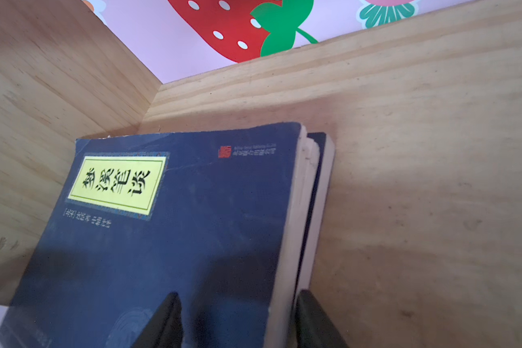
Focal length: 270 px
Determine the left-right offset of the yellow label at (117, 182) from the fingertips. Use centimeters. Left by 7 centimeters.
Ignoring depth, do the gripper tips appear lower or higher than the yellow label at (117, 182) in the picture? Lower.
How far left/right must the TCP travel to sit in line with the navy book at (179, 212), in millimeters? Left by 26 millimeters.
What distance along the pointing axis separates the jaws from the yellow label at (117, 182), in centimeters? 8 centimeters.
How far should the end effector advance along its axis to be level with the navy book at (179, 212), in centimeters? 4 centimeters.
